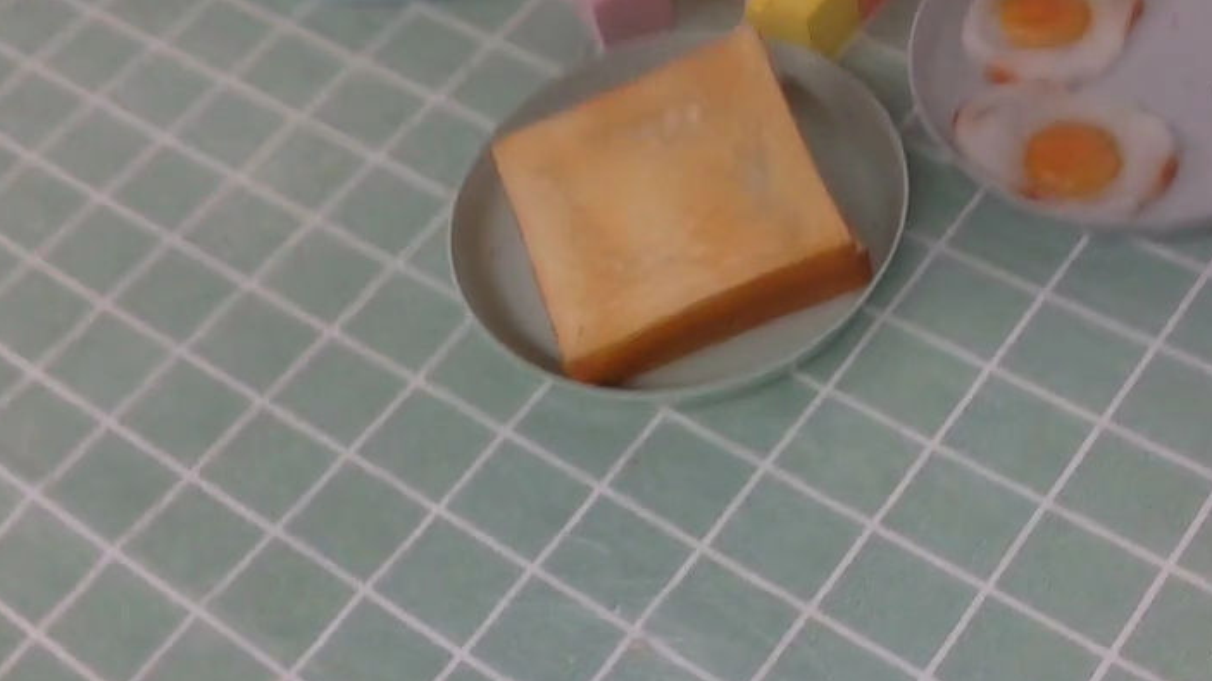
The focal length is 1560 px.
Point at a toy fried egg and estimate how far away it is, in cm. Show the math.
Location: (1054, 11)
Edge pixels: (964, 28), (1142, 6)
Size in pixels = √((1142 - 964)² + (28 - 6)²) = 179 px
Actual size ≈ 7.5 cm
Distance from the camera = focal length × actual size / size in pixels = 1560 × 7.5 / 179 = 65.4 cm
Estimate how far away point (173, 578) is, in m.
0.595
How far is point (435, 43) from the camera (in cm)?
72.9
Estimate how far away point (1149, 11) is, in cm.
66.8
